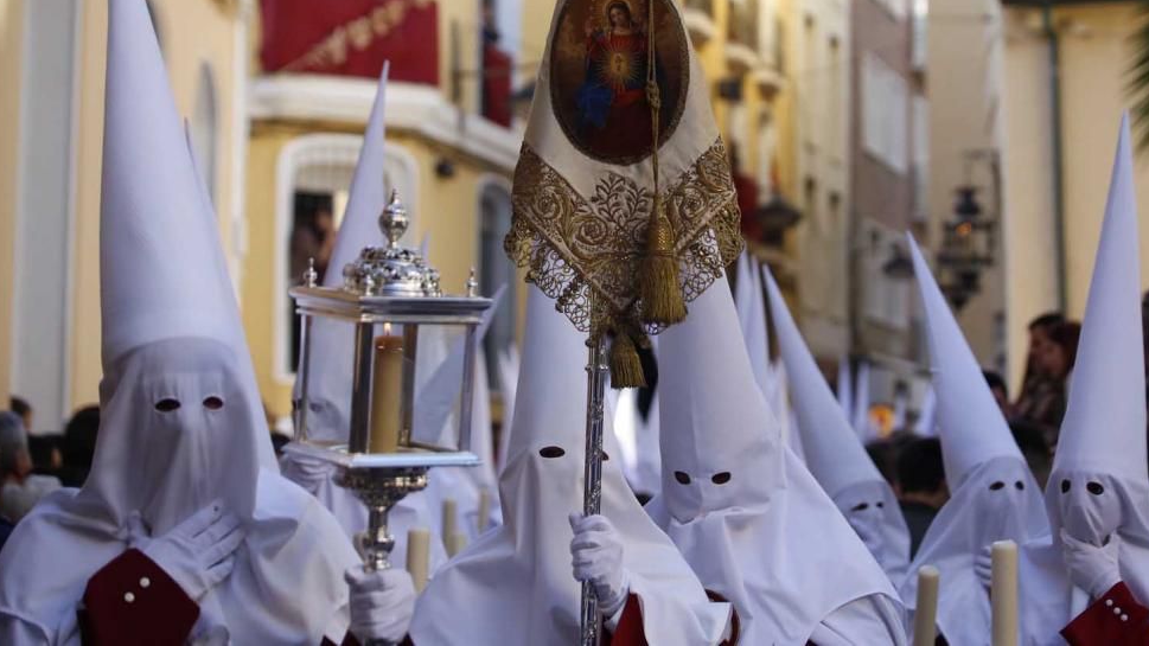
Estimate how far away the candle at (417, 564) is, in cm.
551.4
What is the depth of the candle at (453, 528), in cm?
801.6
